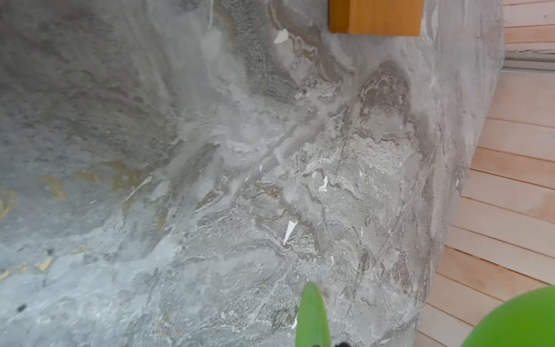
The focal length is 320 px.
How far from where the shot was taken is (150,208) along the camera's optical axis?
0.168 meters

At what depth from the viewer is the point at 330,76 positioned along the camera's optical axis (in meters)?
0.239

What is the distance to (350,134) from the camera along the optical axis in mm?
276

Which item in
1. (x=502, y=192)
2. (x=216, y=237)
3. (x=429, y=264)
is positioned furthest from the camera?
(x=502, y=192)

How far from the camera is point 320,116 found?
0.790 ft

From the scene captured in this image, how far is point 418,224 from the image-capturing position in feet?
1.535

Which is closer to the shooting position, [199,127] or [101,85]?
[101,85]

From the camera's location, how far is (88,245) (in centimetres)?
15.4

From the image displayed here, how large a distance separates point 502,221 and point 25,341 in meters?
0.764

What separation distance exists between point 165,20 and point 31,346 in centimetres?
14.0

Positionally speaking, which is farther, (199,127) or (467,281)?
(467,281)

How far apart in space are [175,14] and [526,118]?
773mm

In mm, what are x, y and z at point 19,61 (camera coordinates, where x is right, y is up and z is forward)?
(-86, 36, 125)

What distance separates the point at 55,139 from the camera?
0.137 m

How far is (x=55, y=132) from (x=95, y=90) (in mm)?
21

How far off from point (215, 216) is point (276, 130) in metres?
0.064

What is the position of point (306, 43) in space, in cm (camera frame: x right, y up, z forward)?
(2.1, 8.1, 21.4)

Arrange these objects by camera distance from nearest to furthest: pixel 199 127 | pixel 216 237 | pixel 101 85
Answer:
pixel 101 85
pixel 199 127
pixel 216 237

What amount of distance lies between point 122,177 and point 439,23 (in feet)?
1.217

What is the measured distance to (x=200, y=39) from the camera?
165mm

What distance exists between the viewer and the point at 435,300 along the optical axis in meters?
0.676

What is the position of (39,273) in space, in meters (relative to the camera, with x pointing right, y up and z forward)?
(-0.093, -0.037, 0.144)

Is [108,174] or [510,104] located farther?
[510,104]
